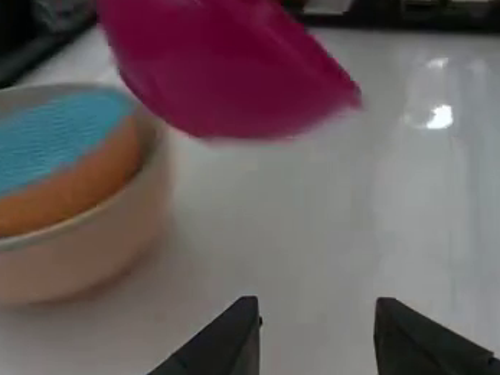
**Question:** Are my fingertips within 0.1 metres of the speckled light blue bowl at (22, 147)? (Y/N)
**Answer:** N.

